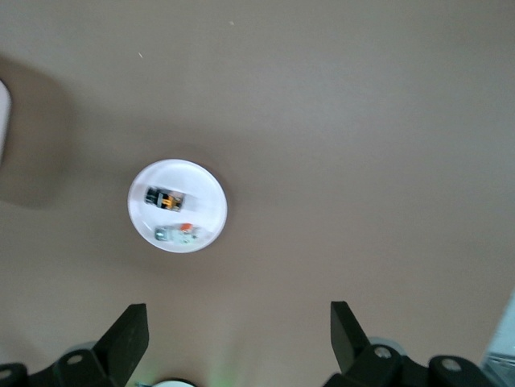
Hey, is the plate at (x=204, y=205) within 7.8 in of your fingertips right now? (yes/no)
no
